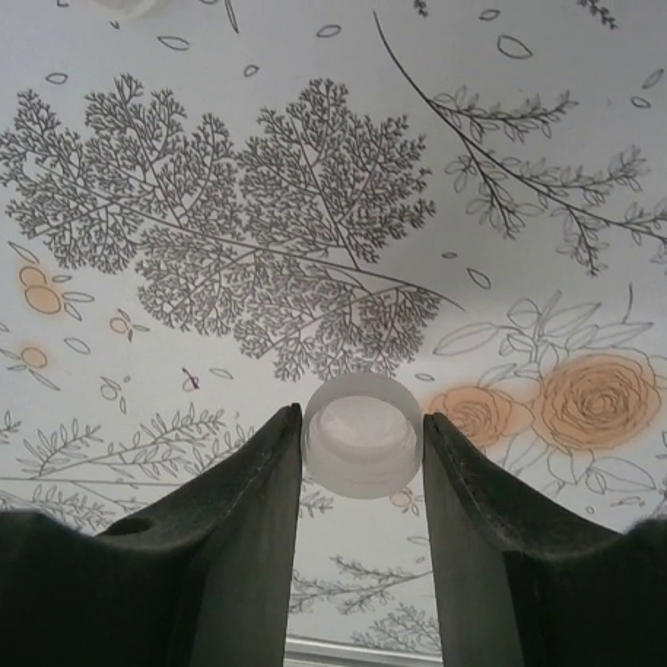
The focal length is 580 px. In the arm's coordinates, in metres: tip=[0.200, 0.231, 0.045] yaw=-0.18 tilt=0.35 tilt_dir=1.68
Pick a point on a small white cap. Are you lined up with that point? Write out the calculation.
Small white cap: pixel (361, 429)
Spot straight below the gripper: (367, 397)
Error right in the image ~ -0.001 m
Error up in the image ~ -0.007 m
Image right, in the arm's axes = (cos(yaw), sin(yaw)) = (cos(-0.18), sin(-0.18)) = (0.984, -0.179)
Image up, in the arm's axes = (-sin(yaw), cos(yaw)) = (0.179, 0.984)
Move = error right * image right + error up * image up = -0.001 * (0.984, -0.179) + (-0.007) * (0.179, 0.984) = (-0.002, -0.007) m
Target = tip + move = (0.200, 0.231) + (-0.002, -0.007) = (0.198, 0.224) m
Length of the move = sqrt((-0.002)**2 + (-0.007)**2) = 0.007 m
Lined up (within 0.02 m)? 0.007 < 0.02, so yes
